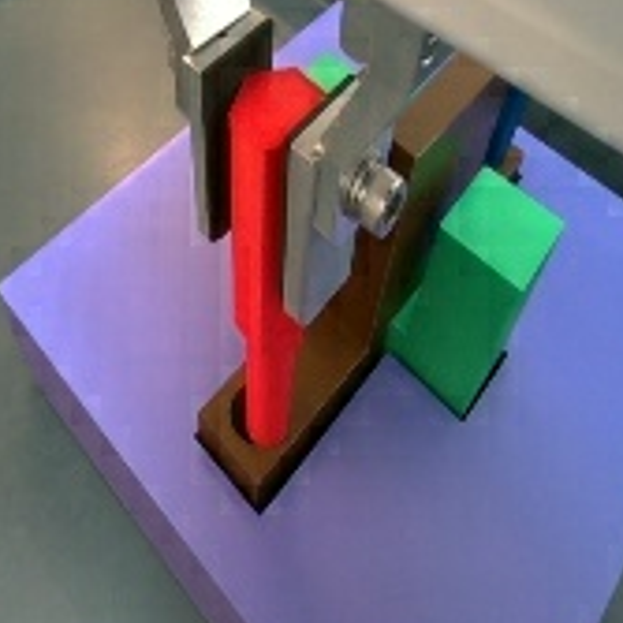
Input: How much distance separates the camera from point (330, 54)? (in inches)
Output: 12.7 inches.
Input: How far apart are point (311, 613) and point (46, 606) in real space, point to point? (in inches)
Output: 4.6 inches.
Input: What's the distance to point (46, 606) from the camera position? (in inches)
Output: 8.8 inches.
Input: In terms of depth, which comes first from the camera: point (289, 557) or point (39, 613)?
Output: Point (289, 557).
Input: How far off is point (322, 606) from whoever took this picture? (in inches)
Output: 7.4 inches.
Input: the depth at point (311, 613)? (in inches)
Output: 7.3 inches.
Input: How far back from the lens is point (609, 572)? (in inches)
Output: 8.1 inches.
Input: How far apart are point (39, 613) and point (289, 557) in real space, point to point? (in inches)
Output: 4.4 inches.
